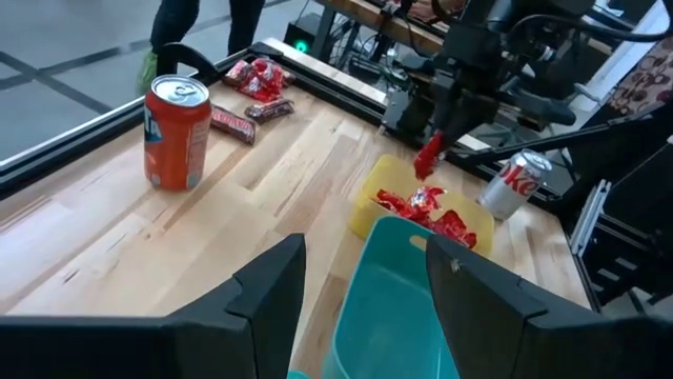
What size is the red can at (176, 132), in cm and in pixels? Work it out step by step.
Physical span ≈ 12.9 cm
Endpoints: (174, 190), (179, 76)
Span in the image = sqrt((179 - 174)^2 + (190 - 76)^2) = 114 px
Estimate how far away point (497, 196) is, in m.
0.596
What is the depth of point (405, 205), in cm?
46.6
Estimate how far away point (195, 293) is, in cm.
33.1
